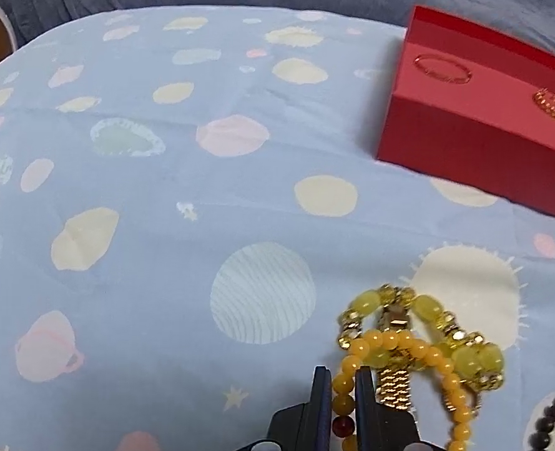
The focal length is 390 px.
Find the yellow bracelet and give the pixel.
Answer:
(392, 364)

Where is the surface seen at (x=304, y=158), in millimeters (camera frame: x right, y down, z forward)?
(16, -41, 233)

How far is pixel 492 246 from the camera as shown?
7.51 inches

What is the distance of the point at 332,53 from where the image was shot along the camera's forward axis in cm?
34.6

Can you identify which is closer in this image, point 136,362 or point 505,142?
point 136,362

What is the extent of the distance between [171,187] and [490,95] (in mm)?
296

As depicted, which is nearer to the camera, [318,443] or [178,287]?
[318,443]

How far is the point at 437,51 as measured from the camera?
370 mm

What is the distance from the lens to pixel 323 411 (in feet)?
0.29

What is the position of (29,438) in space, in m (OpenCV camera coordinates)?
(-0.112, 0.083, 0.121)

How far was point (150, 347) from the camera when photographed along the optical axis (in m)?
0.15

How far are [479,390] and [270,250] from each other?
0.12 metres

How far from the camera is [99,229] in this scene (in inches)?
7.65

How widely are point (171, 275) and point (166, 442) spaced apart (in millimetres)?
76

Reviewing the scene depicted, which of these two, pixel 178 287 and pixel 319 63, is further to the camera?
pixel 319 63

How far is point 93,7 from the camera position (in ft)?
2.67

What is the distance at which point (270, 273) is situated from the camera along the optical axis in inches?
6.91

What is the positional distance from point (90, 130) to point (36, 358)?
17.5 centimetres
